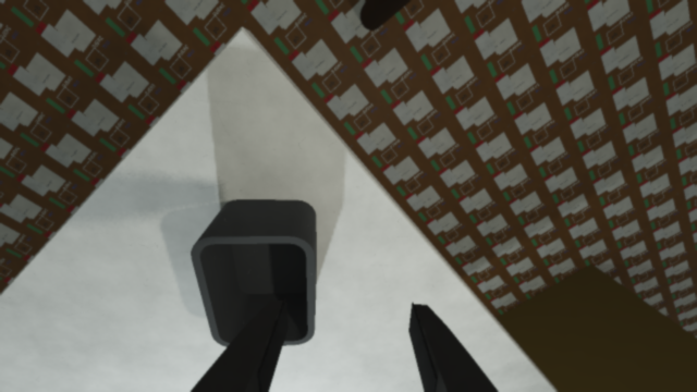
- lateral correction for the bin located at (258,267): left
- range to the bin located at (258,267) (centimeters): 32.0
